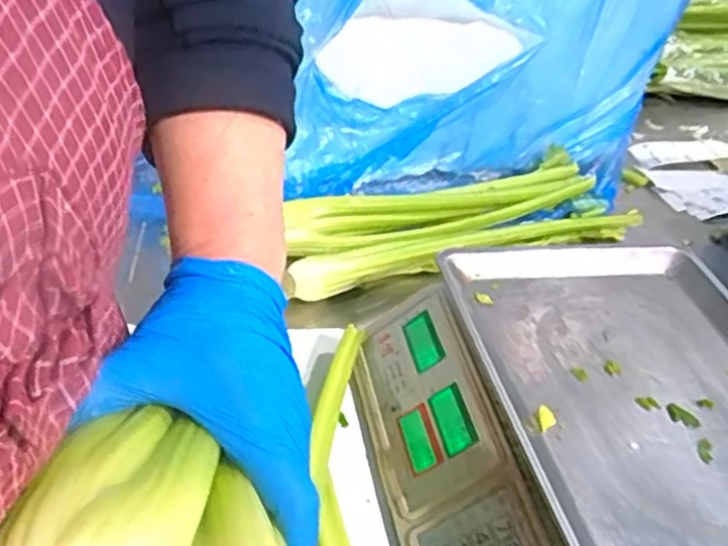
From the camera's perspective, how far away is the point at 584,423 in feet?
1.66

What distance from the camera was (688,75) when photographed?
1193 mm

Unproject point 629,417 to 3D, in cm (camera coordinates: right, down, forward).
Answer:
(18.9, 10.6, 51.6)

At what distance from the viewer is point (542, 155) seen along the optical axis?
93.6 centimetres

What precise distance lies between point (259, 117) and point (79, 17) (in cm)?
15.4

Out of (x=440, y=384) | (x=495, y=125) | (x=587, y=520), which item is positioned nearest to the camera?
(x=587, y=520)

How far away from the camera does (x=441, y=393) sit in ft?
1.82

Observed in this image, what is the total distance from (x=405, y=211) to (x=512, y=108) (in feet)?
0.63

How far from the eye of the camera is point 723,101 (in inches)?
47.70

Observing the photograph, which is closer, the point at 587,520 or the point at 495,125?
the point at 587,520

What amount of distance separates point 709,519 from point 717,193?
638 millimetres

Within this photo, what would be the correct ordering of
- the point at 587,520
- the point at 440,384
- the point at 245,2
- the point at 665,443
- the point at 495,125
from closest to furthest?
the point at 245,2
the point at 587,520
the point at 665,443
the point at 440,384
the point at 495,125

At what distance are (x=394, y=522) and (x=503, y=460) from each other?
9.5 centimetres

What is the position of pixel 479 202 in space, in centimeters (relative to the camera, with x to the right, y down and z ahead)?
(13.2, -7.8, 85.3)

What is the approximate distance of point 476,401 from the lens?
1.738 feet

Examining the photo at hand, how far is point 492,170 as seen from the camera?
945 millimetres

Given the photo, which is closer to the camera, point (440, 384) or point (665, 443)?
point (665, 443)

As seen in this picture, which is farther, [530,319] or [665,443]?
[530,319]

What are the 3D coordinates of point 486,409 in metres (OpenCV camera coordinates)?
(0.089, 0.103, 0.522)

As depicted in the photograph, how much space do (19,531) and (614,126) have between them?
91.6cm

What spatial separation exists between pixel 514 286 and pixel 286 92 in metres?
0.31

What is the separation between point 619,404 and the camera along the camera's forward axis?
0.52 meters

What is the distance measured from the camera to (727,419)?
0.53m
